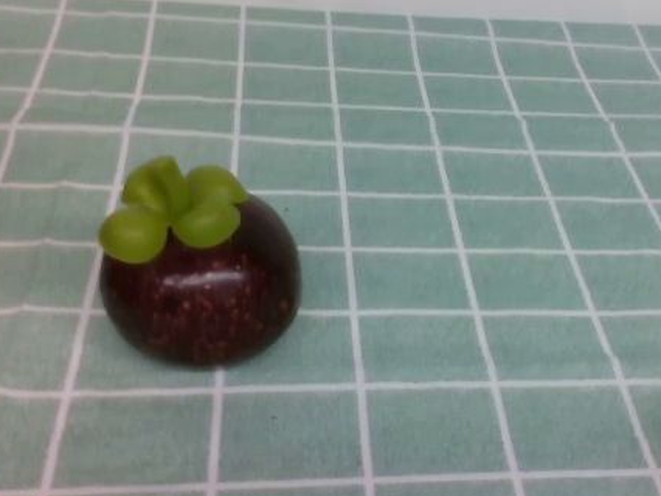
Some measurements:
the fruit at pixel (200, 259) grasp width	0.065 m
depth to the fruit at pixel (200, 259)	0.311 m
